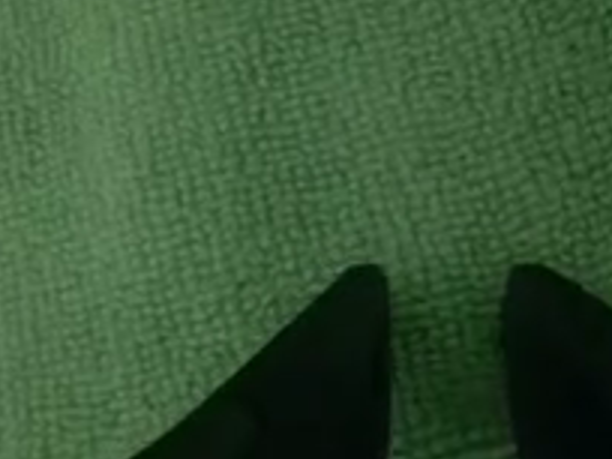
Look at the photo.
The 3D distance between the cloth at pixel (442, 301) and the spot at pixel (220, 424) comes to forty-five millimetres.
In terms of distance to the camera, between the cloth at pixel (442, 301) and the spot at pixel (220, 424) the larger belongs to the cloth at pixel (442, 301).
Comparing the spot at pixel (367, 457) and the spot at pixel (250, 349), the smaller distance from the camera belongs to the spot at pixel (367, 457).
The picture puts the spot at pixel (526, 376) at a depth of ninety-six millimetres.
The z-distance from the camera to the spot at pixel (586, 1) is one hundred five millimetres.
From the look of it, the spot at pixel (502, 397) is one hundred six millimetres from the camera.
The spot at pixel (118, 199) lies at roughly one hundred twenty-one millimetres from the camera.
